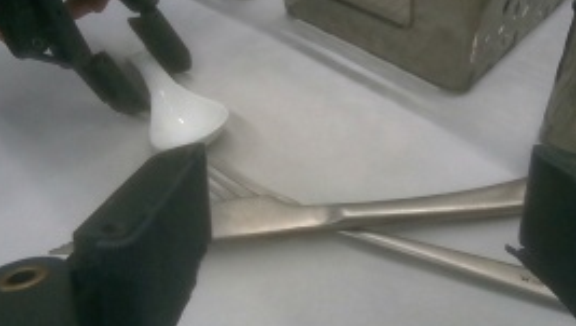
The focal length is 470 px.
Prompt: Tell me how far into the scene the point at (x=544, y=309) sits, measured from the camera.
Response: roughly 0.174 m

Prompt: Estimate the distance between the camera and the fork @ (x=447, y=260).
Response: roughly 0.192 m

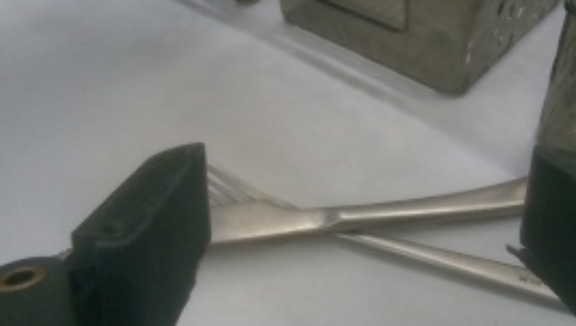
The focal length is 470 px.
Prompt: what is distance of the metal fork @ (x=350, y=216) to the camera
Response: roughly 0.202 m

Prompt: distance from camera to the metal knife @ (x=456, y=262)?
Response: roughly 0.190 m

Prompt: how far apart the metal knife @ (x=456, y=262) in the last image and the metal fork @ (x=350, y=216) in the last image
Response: roughly 0.047 m

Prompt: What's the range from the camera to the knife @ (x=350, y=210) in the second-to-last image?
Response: roughly 0.203 m

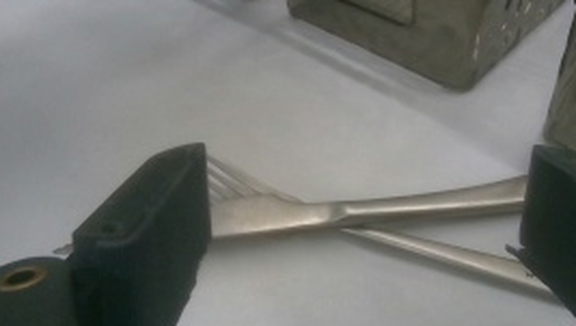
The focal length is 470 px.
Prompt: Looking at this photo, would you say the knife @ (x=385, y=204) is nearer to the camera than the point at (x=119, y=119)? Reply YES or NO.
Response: YES

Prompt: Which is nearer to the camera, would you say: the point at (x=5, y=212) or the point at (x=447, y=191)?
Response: the point at (x=447, y=191)

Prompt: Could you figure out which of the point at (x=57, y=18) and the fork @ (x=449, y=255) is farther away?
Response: the point at (x=57, y=18)

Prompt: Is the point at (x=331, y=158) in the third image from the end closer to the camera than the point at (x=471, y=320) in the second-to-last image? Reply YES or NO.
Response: NO

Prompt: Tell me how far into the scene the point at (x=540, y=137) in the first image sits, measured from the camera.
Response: roughly 0.224 m

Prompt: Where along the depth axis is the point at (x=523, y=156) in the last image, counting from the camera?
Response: roughly 0.219 m

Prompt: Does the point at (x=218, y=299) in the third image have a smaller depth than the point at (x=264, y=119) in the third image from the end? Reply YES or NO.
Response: YES

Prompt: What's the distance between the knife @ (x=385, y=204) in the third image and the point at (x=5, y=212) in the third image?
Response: roughly 0.197 m

